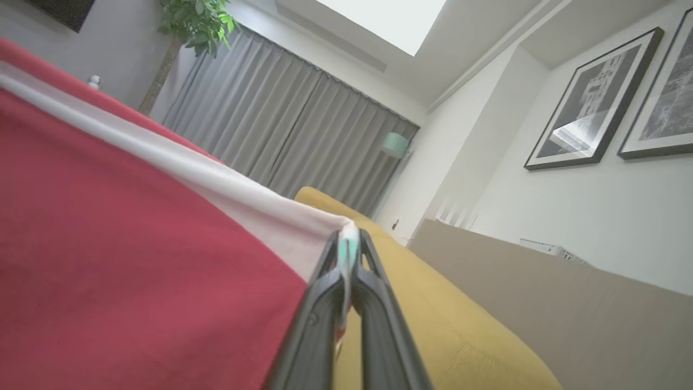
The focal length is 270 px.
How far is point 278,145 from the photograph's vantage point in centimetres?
361.7

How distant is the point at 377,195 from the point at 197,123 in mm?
2609

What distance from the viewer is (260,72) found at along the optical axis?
350.8cm

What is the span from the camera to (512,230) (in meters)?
1.322

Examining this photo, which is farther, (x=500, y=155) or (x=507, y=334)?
(x=500, y=155)

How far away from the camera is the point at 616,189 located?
907mm

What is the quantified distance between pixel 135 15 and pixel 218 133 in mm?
1430

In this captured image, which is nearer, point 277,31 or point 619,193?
point 619,193

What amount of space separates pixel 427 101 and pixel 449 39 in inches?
46.93

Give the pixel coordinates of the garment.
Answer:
(108, 260)

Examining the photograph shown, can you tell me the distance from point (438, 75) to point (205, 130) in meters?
2.980

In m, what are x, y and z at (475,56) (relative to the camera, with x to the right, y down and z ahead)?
(1.129, -1.411, 2.299)

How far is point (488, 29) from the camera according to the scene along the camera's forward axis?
6.507 feet

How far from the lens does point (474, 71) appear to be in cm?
231.6

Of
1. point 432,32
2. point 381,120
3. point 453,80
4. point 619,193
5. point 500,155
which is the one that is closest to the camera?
point 619,193

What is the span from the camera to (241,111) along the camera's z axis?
11.621ft

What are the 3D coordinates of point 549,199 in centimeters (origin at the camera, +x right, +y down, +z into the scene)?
(92.5, -7.8, 119.5)

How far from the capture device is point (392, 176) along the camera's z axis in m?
3.762
